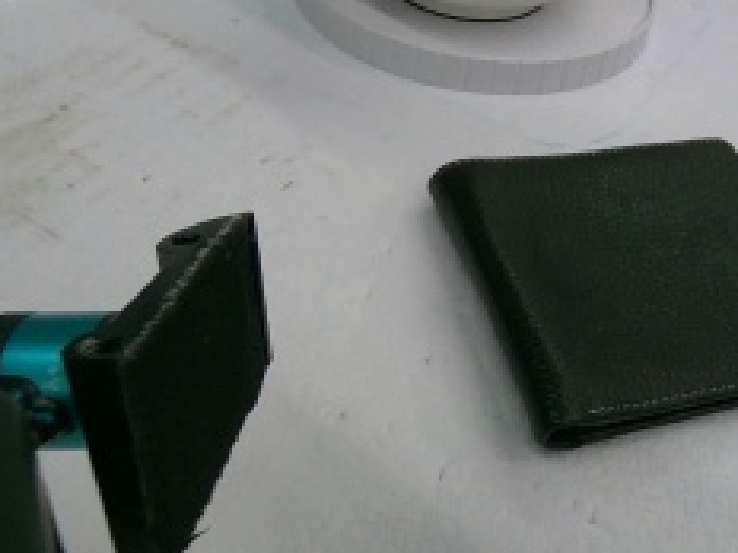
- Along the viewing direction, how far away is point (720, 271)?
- about 7.6 inches
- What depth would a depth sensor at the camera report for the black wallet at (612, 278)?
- about 7.4 inches
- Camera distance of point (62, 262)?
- about 8.2 inches
